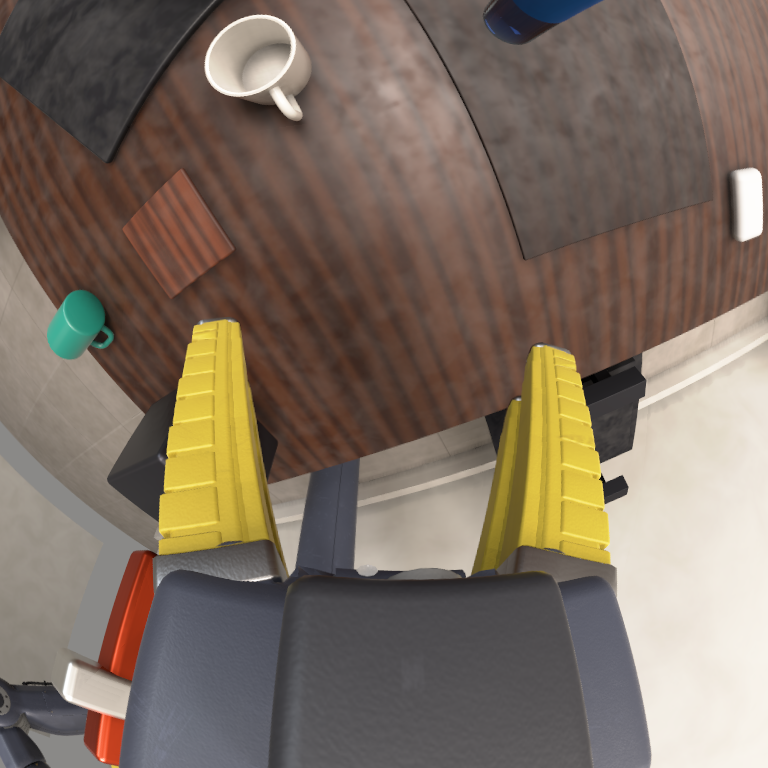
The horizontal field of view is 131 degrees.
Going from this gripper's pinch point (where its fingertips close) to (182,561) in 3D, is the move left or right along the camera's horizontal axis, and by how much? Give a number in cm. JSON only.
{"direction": "left", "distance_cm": 3.7}

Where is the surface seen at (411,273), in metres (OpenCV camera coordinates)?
(0.035, -0.142, 0.416)

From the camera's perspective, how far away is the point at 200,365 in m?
0.098

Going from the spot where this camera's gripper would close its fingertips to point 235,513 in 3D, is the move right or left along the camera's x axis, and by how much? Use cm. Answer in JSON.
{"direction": "left", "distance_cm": 3.1}

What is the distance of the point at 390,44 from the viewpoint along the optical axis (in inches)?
9.25

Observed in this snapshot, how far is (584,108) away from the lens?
0.843 ft

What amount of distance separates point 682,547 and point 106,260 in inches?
79.86

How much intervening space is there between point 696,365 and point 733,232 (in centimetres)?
159.2

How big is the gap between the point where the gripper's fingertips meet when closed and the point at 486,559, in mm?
89

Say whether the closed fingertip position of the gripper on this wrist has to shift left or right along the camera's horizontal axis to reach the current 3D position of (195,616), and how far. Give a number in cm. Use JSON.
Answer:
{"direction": "left", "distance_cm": 3.1}

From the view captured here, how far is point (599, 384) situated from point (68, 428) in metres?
3.195

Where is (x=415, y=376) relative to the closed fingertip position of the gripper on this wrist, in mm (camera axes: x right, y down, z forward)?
(48, -5, 372)

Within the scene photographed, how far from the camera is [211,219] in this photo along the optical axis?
35.3 cm

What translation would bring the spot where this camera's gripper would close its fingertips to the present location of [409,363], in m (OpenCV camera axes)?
(0.038, -0.024, 0.357)

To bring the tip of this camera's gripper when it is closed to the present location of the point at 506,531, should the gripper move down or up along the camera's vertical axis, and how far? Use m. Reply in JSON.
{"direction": "down", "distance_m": 0.044}

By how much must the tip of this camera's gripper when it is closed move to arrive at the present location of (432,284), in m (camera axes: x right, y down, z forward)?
(0.063, -0.124, 0.279)

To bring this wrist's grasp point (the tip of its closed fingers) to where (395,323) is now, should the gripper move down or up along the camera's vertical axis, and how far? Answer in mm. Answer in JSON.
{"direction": "up", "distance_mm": 77}

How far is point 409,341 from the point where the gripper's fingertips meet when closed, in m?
0.339

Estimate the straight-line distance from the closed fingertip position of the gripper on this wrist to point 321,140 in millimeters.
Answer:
325

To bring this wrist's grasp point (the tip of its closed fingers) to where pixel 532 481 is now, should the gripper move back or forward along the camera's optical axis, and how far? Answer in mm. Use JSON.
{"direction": "back", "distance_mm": 71}
